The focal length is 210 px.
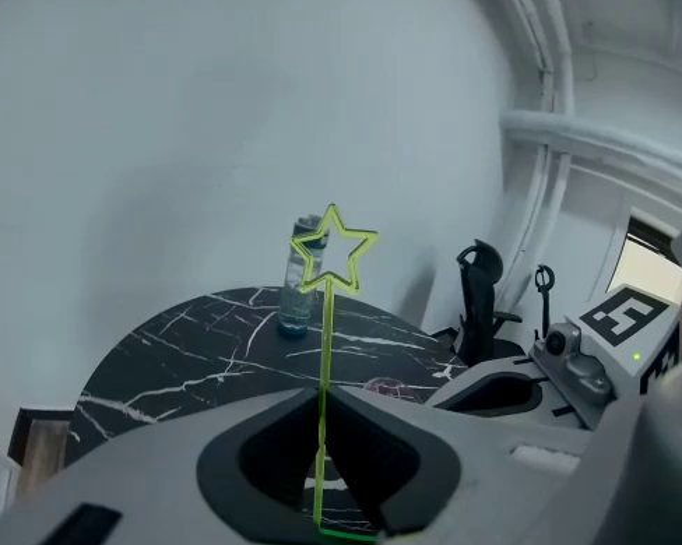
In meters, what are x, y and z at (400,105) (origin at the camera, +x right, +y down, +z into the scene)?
(0.259, -0.698, 0.748)

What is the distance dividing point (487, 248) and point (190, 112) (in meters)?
1.235

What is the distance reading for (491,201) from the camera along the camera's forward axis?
1533 mm

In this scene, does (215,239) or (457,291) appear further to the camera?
(457,291)

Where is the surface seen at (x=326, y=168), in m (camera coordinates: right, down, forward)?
(-0.047, -0.363, 0.692)

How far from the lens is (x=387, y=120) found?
748 millimetres

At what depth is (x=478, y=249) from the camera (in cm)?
97.8

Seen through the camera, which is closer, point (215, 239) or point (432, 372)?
point (432, 372)

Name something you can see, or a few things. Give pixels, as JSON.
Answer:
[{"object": "star stick", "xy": [329, 338]}]

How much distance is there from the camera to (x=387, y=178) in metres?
0.868

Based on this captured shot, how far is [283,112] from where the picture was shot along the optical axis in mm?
531

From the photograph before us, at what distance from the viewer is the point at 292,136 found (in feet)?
1.905

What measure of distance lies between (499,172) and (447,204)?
835 millimetres

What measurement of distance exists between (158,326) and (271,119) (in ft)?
2.029

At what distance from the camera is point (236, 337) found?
0.390 meters

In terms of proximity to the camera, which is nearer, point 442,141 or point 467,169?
point 442,141

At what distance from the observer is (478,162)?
4.058 ft

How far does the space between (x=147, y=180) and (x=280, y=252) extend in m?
0.455
